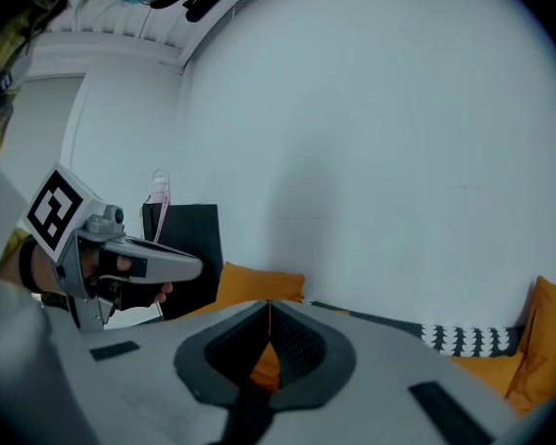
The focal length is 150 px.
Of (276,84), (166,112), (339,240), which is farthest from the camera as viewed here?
(166,112)

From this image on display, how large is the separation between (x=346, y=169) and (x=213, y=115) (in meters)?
0.834

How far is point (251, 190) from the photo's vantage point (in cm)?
59.5

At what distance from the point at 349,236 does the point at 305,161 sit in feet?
0.852

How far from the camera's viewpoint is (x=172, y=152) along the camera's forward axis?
101.9 centimetres

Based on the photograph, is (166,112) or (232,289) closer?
(232,289)

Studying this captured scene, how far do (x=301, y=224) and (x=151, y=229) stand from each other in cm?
62.1

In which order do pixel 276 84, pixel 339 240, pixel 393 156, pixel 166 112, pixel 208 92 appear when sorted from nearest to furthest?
pixel 393 156 < pixel 339 240 < pixel 276 84 < pixel 208 92 < pixel 166 112

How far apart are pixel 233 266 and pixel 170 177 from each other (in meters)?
1.001

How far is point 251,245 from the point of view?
0.625 meters

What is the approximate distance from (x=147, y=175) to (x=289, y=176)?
3.779 ft

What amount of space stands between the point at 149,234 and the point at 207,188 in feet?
1.330

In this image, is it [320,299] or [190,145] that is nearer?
[320,299]

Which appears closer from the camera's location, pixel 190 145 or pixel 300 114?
pixel 300 114

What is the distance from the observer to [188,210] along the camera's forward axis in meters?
0.649

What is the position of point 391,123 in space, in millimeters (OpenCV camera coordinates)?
(283, -246, 275)

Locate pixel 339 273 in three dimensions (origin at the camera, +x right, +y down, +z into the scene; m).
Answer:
(0.181, 0.150, 0.405)

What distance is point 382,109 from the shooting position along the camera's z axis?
0.917 feet

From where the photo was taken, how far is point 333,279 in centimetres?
41.6

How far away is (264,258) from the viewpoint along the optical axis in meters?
0.586

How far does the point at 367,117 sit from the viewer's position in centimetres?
30.9

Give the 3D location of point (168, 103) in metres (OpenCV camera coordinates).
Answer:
(-0.977, -1.078, 0.921)

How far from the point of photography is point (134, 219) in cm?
83.9
